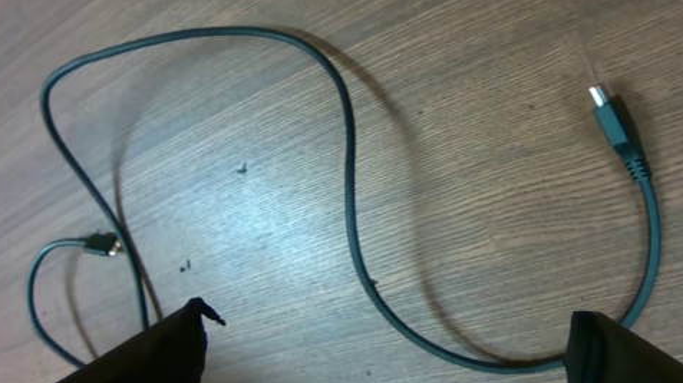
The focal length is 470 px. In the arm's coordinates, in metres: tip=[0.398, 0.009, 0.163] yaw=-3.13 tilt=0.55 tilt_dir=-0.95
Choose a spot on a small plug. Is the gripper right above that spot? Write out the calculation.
Small plug: at (102, 243)
Going straight down, the gripper lands at: (497, 231)
Gap right in the image ≈ -0.306 m
Gap up in the image ≈ -0.026 m
Image right, in the arm's axes = (cos(yaw), sin(yaw)) = (cos(-3.13), sin(-3.13)) = (-1.000, -0.012)
Image up, in the arm's axes = (-sin(yaw), cos(yaw)) = (0.012, -1.000)
Move = gap right × image right + gap up × image up = -0.306 × (-1.000, -0.012) + (-0.026) × (0.012, -1.000) = (0.306, 0.030) m
Goal = tip + move = (0.398, 0.009) + (0.306, 0.030) = (0.704, 0.039) m
Distance to move = √(0.306² + 0.030²) = 0.307 m
Lined up (within 0.02 m)? 0.307 ≥ 0.02, so no
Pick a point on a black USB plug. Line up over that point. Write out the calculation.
Black USB plug: at (613, 115)
Going straight down, the gripper lands at: (497, 231)
Gap right in the image ≈ 0.057 m
Gap up in the image ≈ 0.060 m
Image right, in the arm's axes = (cos(yaw), sin(yaw)) = (cos(-3.13), sin(-3.13)) = (-1.000, -0.012)
Image up, in the arm's axes = (-sin(yaw), cos(yaw)) = (0.012, -1.000)
Move = gap right × image right + gap up × image up = 0.057 × (-1.000, -0.012) + 0.060 × (0.012, -1.000) = (-0.056, -0.061) m
Goal = tip + move = (0.398, 0.009) + (-0.056, -0.061) = (0.342, -0.052) m
Distance to move = √((-0.056)² + (-0.061)²) = 0.083 m
Lined up to begin with (within 0.02 m)? 0.083 ≥ 0.02, so no
